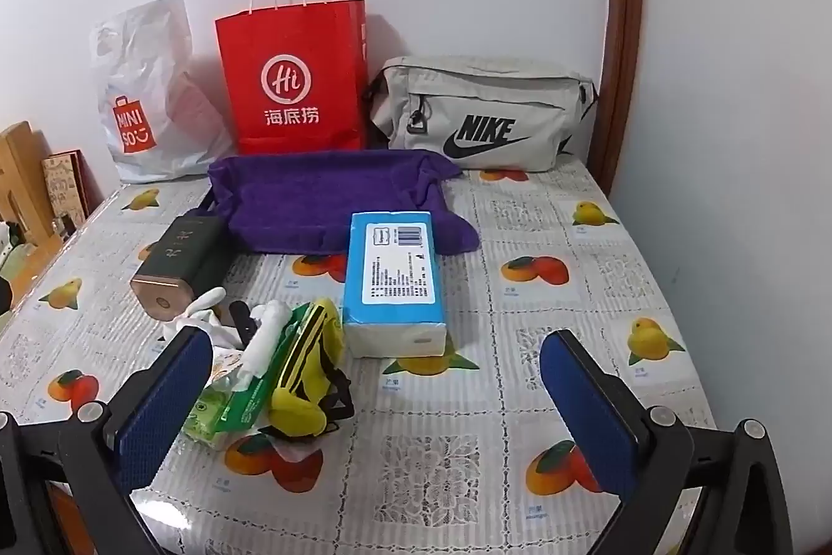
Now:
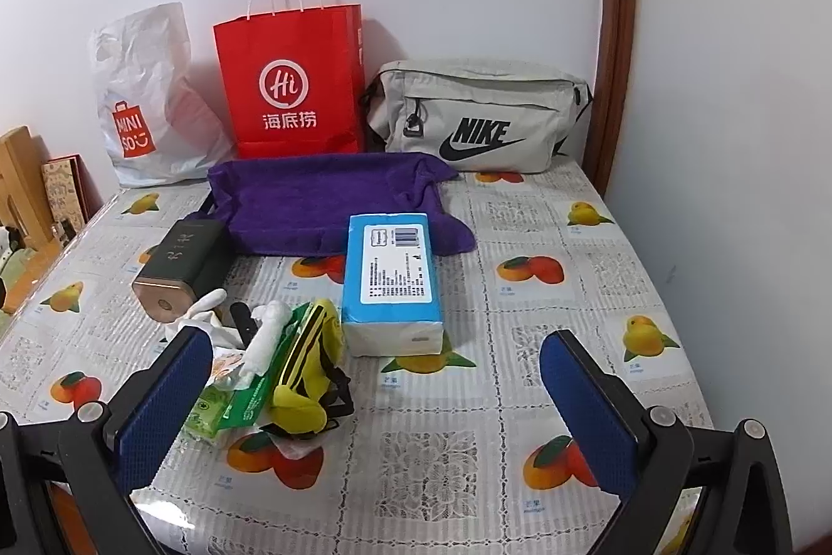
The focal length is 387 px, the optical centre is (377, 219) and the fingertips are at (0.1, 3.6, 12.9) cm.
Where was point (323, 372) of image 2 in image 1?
[323, 373]
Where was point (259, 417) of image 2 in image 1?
[257, 420]
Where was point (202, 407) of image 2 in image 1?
[201, 408]
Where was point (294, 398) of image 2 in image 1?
[293, 401]
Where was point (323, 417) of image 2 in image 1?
[323, 420]
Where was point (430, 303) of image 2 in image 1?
[433, 303]
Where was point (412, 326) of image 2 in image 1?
[415, 327]
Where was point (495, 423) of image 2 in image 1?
[498, 427]
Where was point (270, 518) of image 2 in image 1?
[268, 522]
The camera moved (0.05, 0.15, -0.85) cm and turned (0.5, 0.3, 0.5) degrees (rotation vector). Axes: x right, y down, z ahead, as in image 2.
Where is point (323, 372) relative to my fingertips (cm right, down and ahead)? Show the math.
In image 1: (323, 373)
Lens distortion: small
Without the rotation = (323, 373) rotated by (-0.5, -0.3, -0.5) degrees = (322, 378)
Shift in y = 378 - 372 = 6 px, too small to triangulate
Depth ≈ 29.6 cm
Right of the camera ≈ -4.4 cm
Down from the camera ≈ 12.4 cm
Offset = (right, down, depth) - fingertips = (-4.4, 12.4, 29.6) - (0.1, 3.6, 12.9) = (-4.5, 8.8, 16.7) cm
Between the fingers? no
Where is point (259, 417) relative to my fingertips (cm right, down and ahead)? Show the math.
In image 1: (257, 420)
Lens distortion: too large to triangulate
Depth ≈ 25.8 cm
Right of the camera ≈ -9.0 cm
Down from the camera ≈ 15.2 cm
Offset = (right, down, depth) - fingertips = (-9.0, 15.2, 25.8) - (0.1, 3.6, 12.9) = (-9.1, 11.6, 12.9) cm
Between the fingers? no
